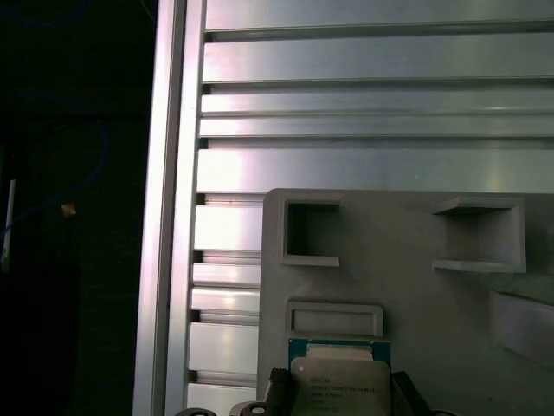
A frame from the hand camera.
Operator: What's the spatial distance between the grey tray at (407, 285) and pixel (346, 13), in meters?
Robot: 0.187m
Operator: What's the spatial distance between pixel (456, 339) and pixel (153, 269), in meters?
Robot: 0.198m
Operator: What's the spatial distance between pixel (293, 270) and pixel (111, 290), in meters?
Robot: 0.967m
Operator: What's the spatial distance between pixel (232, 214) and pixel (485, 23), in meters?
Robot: 0.211m
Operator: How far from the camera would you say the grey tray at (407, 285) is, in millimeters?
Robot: 212mm
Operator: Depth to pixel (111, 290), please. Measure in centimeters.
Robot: 101.8cm
